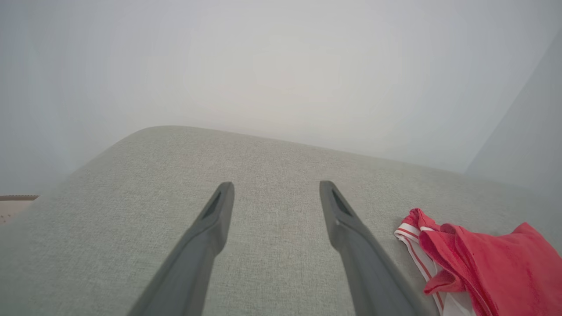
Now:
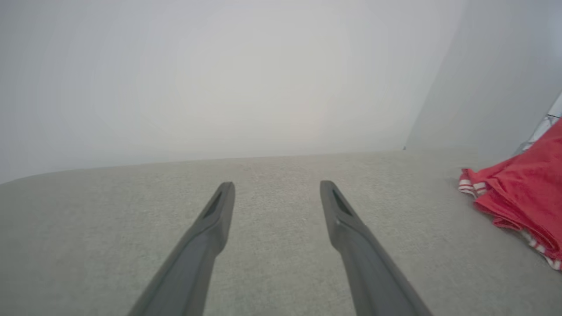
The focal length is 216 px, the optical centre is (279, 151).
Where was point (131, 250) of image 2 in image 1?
[247, 168]
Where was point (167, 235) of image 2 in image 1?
[269, 166]
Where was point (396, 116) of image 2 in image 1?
[458, 136]
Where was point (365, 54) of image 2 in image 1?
[436, 73]
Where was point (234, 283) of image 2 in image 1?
[312, 197]
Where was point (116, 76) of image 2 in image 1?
[237, 63]
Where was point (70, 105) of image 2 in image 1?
[202, 78]
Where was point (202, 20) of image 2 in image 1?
[306, 30]
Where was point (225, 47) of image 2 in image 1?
[318, 53]
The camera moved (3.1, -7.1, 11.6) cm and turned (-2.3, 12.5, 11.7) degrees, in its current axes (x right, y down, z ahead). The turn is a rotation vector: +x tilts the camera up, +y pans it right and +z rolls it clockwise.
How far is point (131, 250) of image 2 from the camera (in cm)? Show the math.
Match in image 1: (247, 168)
Lens distortion: small
Without the rotation = (247, 168) rotated by (2.3, -12.5, -11.7) degrees = (200, 171)
Disparity in y = 171 - 250 = -79 px
Pixels from centre = 171 - 151 = 20 px
Depth = (focal length × move down - pixels from centre × move ahead) / disparity = (216 × (-7.1) - 20 × 11.6) / (-79) = (-1533.6 - 232) / (-79) = -1765.6 / (-79) = 22.3 cm
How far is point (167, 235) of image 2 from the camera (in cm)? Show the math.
Match in image 1: (269, 166)
Lens distortion: small
Without the rotation = (269, 166) rotated by (2.3, -12.5, -11.7) degrees = (223, 164)
Disparity in y = 164 - 235 = -71 px
Pixels from centre = 164 - 151 = 13 px
Depth = (focal length × move down - pixels from centre × move ahead) / disparity = (216 × (-7.1) - 13 × 11.6) / (-71) = (-1533.6 - 150.8) / (-71) = -1684.4 / (-71) = 23.7 cm
